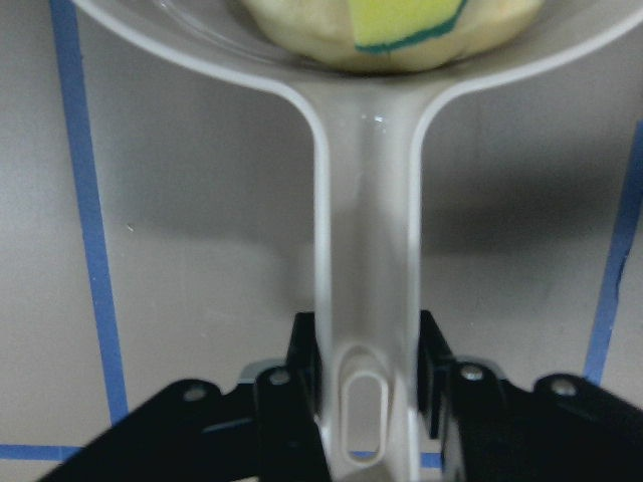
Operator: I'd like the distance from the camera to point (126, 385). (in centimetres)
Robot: 22.4 cm
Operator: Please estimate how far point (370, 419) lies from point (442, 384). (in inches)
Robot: 3.4 in
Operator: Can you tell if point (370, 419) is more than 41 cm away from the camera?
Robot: no
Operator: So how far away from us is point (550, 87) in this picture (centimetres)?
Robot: 19.4 cm
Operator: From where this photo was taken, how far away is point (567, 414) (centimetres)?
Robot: 9.8 cm
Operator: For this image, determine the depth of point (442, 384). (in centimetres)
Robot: 11.7 cm
